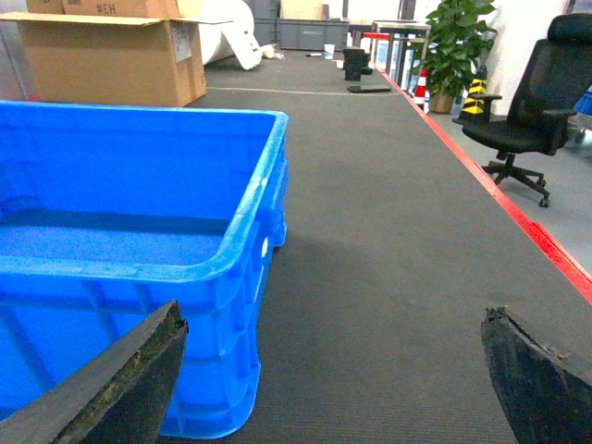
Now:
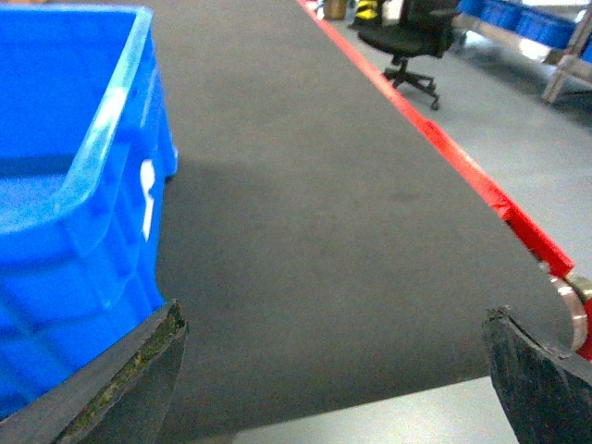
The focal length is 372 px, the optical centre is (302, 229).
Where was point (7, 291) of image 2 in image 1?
hidden
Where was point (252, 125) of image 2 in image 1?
[354, 209]
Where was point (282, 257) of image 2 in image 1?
[370, 339]
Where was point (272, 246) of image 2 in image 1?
[362, 326]
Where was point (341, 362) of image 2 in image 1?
out of view
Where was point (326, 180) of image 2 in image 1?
[420, 270]
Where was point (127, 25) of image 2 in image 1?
[267, 124]
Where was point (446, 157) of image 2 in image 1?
[553, 262]
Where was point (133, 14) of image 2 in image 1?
[274, 117]
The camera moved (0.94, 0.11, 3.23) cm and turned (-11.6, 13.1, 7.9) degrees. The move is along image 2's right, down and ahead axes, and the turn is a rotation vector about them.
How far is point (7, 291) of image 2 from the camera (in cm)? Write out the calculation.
Same point in image 1: hidden, so can't triangulate
Estimated depth ≈ 16.5 cm
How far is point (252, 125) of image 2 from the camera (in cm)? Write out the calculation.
Same point in image 1: (354, 209)
Lens distortion: small
With the camera's turn undone = (354, 209) rotated by (11.6, -13.1, -7.9) degrees = (260, 130)
Disparity in x = 260 - 252 = 8 px, too small to triangulate
Estimated depth ≈ 57.7 cm
